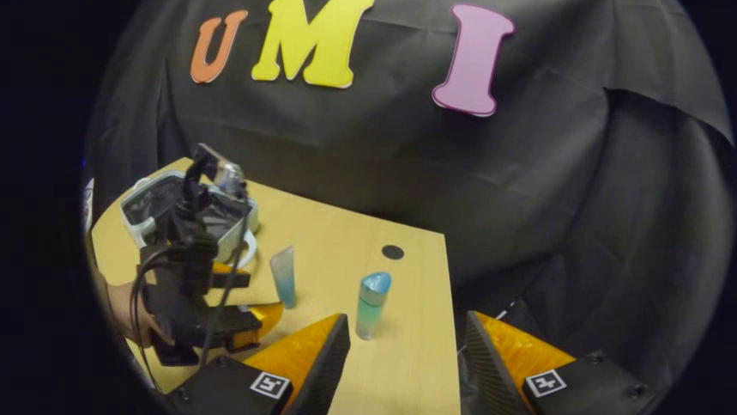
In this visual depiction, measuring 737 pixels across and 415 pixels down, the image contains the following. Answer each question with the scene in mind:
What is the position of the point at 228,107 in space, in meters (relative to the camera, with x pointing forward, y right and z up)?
(0.791, -0.468, 0.368)

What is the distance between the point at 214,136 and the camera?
85.5cm

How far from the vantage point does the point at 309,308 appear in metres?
0.499

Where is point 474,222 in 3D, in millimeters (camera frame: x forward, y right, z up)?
(799, 317, -50)

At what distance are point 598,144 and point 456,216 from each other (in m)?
0.523

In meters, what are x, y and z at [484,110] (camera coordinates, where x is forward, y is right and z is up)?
(0.636, 0.287, 0.285)

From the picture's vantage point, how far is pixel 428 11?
0.545 m

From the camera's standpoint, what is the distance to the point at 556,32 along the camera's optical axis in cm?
49.6

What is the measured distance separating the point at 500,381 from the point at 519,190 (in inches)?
30.20

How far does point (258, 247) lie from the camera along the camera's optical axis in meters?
0.635

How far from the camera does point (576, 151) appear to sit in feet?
2.084

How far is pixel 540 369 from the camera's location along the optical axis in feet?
0.244

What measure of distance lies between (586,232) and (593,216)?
6.1cm

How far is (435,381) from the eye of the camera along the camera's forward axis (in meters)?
0.380

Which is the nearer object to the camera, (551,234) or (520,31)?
(520,31)

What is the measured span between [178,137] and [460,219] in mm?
1120

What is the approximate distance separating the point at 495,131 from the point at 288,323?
69.9 centimetres

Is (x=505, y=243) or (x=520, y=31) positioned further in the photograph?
(x=505, y=243)

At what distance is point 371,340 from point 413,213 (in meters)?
0.468

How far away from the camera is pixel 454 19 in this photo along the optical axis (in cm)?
54.0

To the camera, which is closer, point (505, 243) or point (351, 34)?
point (351, 34)
